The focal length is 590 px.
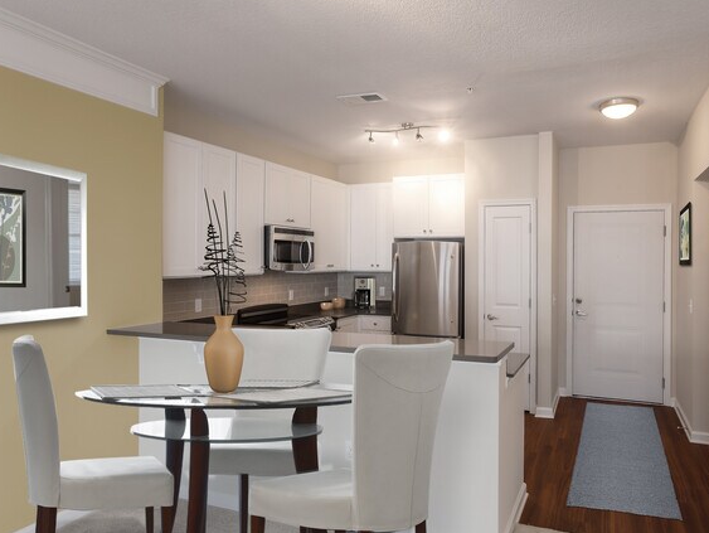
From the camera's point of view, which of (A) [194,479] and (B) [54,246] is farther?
(B) [54,246]

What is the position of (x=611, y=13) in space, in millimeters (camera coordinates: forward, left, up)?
(2653, -1185, 1168)

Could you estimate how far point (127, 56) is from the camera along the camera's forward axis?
3.26 m

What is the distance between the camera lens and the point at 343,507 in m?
1.89

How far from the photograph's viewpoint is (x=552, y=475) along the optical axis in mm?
3808

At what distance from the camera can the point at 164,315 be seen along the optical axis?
432cm

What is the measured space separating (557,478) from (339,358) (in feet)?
5.94

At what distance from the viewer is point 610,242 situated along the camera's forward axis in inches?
226

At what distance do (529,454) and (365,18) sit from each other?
3168mm

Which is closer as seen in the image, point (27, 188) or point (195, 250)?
point (27, 188)

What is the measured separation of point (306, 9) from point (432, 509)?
94.8 inches

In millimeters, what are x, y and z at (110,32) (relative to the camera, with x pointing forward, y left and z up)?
(2937, 1215, 1167)

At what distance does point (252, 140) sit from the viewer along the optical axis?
5.22m

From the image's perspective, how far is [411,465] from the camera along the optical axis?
6.32ft

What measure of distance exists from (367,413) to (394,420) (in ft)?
0.33

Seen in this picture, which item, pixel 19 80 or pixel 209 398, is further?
pixel 19 80

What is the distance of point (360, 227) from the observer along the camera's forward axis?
6273mm

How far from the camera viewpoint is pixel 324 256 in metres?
5.89

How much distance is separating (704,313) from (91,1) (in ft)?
14.5

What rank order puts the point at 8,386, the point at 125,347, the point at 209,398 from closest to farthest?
the point at 209,398 → the point at 8,386 → the point at 125,347

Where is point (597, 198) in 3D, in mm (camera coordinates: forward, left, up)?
(5728, -2409, 674)

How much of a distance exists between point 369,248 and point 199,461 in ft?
13.6

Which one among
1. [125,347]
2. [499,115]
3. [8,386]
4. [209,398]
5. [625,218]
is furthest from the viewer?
[625,218]
